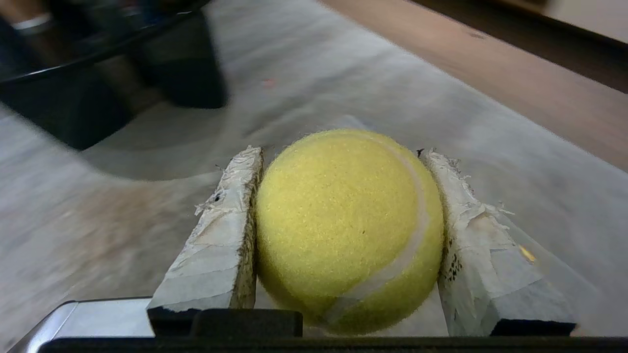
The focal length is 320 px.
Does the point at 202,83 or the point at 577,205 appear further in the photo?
the point at 202,83

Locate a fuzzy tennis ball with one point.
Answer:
(348, 231)

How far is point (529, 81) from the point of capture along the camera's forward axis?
1061 millimetres

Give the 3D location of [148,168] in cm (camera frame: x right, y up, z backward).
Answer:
(-53.1, 3.3, -100.6)

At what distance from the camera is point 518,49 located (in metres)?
1.173

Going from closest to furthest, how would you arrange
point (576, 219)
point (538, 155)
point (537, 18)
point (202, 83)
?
point (576, 219), point (538, 155), point (202, 83), point (537, 18)

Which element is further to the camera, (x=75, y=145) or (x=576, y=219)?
(x=75, y=145)

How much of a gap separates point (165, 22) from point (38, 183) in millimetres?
771

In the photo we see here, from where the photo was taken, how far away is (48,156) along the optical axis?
3.599 ft

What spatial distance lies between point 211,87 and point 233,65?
299mm

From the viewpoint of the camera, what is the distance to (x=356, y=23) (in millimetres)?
1406

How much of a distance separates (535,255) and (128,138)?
124.2 centimetres

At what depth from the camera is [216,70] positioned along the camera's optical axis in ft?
3.257

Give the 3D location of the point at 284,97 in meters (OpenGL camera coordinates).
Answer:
(-0.107, 0.295, -1.142)

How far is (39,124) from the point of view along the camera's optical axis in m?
0.950

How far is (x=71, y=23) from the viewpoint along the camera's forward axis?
0.713m

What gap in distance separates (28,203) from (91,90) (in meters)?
0.399

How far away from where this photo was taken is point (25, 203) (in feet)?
3.184
